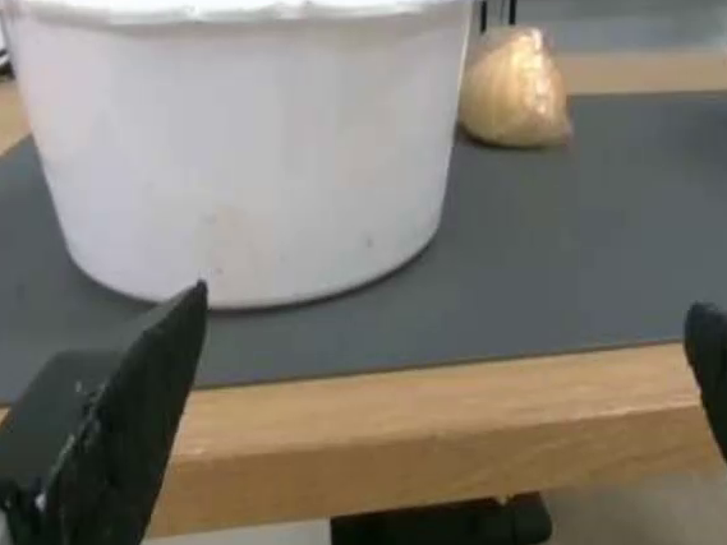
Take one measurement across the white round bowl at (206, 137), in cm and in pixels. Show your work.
True size: about 18.2 cm
Opposite edges: (30, 135), (452, 141)
Size in the image = sqrt((452 - 30)^2 + (141 - 135)^2) = 422 px
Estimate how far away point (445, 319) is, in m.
0.265
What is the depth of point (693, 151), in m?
0.457
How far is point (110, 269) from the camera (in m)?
0.263
